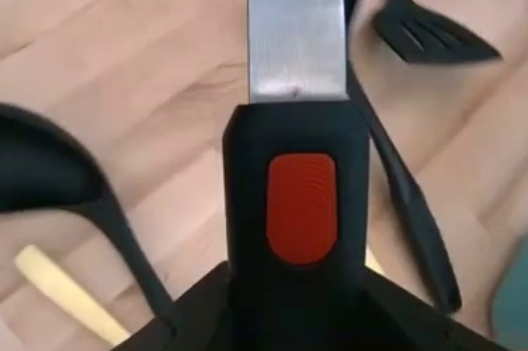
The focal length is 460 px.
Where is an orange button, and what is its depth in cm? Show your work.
Location: (302, 193)
Edges: (301, 153), (301, 264)
Size in pixels = 264 - 153 = 111 px
Real size ≈ 2.0 cm
Depth = focal length × real size / size in pixels = 460 × 2.0 / 111 = 8.3 cm
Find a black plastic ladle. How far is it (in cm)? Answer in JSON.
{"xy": [11, 164], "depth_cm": 27.9}
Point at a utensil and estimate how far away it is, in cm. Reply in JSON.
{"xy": [426, 38], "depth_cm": 41.9}
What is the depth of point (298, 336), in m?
0.087
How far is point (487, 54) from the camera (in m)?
0.423
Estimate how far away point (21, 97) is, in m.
0.325
